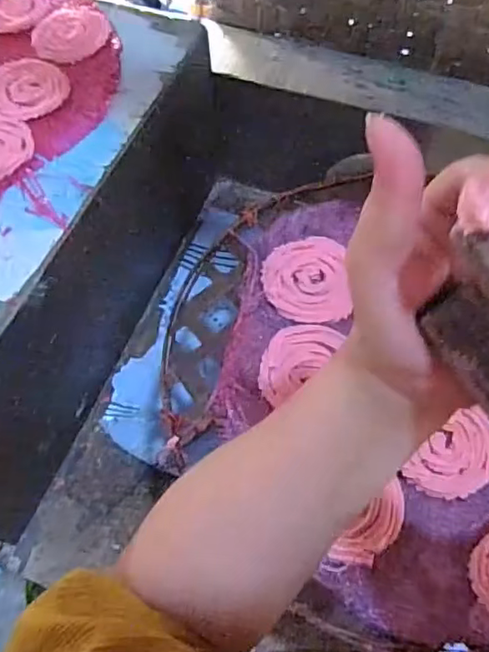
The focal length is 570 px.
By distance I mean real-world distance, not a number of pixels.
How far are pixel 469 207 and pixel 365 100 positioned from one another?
64.3 cm

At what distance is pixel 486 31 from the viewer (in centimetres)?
70.5

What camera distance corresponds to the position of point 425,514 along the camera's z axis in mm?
397

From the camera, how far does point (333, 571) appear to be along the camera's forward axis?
0.38 metres

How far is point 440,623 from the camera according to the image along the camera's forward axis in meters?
0.37

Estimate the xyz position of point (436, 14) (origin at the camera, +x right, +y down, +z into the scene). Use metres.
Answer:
(0.249, -0.406, 0.707)

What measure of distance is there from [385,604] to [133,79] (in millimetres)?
507

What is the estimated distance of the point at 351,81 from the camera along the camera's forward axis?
0.76 metres

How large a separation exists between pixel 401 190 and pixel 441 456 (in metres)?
0.27

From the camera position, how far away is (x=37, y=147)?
522mm

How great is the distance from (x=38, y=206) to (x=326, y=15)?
51.5 centimetres

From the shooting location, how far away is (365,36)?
76.5cm

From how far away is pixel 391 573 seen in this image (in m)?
0.38

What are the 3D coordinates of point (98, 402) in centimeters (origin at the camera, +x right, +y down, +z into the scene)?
(-16.1, 8.2, 65.5)

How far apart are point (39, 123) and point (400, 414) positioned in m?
0.45

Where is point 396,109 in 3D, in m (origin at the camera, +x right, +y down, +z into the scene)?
(0.206, -0.294, 0.744)

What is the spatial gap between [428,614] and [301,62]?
697 mm

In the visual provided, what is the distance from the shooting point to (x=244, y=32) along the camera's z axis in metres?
0.82
